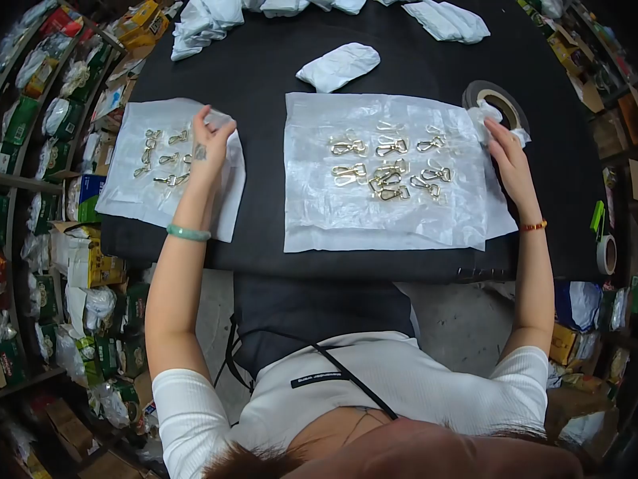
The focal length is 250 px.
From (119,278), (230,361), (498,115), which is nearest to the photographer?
(498,115)

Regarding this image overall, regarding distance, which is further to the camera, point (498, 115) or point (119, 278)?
point (119, 278)

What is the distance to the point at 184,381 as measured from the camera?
196mm

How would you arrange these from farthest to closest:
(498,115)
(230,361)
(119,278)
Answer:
(119,278)
(230,361)
(498,115)

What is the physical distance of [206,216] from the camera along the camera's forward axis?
291mm

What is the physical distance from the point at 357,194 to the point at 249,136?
0.192m

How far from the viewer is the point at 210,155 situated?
266 mm

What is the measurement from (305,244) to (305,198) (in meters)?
0.060

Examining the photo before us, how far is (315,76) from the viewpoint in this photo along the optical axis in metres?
0.320

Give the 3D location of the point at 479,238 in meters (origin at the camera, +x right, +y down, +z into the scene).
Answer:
(0.219, -0.004, 0.283)

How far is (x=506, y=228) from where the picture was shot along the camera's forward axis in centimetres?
26.7

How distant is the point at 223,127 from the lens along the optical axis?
294 mm

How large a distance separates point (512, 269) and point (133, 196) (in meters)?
0.676

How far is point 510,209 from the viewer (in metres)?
0.281

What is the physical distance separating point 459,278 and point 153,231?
504 millimetres

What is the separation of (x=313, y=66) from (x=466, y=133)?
0.878ft

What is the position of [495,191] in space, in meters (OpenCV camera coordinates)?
(0.280, -0.080, 0.310)

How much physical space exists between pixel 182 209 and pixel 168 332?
0.152 m

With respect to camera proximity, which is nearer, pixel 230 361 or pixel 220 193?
pixel 220 193

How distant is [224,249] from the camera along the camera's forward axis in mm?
345

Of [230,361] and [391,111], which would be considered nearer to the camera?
[391,111]

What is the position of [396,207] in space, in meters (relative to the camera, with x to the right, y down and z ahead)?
(0.104, -0.043, 0.318)

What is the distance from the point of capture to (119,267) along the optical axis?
848 mm
